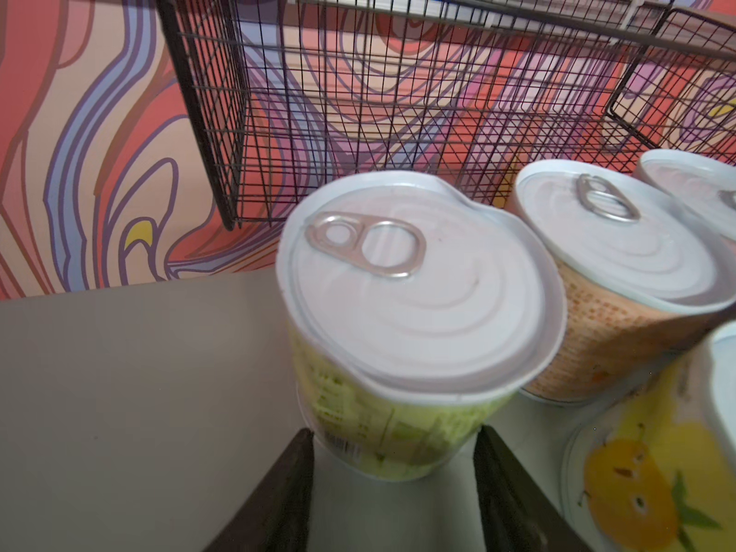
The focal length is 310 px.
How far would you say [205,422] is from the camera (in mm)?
111

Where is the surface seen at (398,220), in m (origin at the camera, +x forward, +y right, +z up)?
(0.090, 0.009, 0.015)

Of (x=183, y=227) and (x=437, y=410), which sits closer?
(x=437, y=410)

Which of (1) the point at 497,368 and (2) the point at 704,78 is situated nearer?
(1) the point at 497,368

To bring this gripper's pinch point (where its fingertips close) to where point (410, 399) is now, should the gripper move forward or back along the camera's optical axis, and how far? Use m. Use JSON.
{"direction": "back", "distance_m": 0.034}

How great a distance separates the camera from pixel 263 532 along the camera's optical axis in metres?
0.066

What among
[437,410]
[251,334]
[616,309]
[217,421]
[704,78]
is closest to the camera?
[437,410]

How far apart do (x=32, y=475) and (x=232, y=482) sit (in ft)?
0.184

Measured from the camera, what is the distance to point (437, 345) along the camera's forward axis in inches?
2.67

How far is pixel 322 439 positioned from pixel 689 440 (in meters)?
0.096

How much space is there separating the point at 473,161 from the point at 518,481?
0.367 meters

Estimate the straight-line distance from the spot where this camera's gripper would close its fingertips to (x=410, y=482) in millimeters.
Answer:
18

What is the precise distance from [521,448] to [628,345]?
50mm

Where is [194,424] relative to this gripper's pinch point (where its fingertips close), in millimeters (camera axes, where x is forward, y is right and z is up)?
(16, -65, 3)

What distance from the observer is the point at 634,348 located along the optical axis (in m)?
0.092

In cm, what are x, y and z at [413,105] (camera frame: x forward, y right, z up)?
(31.4, 4.9, 16.6)

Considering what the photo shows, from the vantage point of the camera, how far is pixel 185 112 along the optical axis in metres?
0.282

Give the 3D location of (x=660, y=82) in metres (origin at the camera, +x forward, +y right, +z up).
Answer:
(0.342, 0.357, 0.221)

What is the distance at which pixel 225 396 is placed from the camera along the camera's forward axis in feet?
0.384

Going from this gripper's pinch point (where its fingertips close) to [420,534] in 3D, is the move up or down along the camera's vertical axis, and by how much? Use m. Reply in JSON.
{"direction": "down", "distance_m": 0.024}

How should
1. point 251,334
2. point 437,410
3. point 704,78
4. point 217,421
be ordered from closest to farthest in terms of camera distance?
1. point 437,410
2. point 217,421
3. point 251,334
4. point 704,78

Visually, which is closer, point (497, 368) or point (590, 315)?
point (497, 368)

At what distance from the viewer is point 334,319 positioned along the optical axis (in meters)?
0.070

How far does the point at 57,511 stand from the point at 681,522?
0.157 meters

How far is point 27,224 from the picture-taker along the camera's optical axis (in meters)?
0.319

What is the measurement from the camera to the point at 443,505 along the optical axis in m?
0.099
